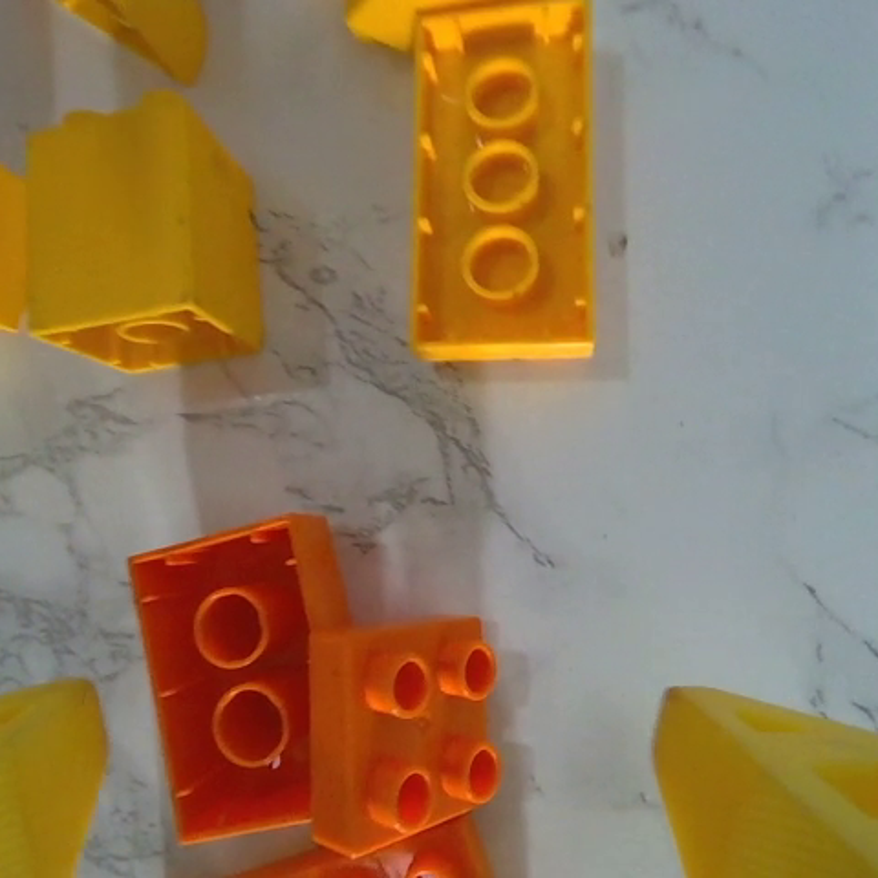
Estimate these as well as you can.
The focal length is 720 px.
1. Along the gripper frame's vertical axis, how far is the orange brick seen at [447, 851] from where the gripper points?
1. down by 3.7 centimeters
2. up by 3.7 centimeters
1.
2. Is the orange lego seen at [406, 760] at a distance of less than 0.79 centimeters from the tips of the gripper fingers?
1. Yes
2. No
2.
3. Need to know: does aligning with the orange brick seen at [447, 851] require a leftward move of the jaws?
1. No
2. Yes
1.
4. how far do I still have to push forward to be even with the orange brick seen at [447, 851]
0.9 centimeters.
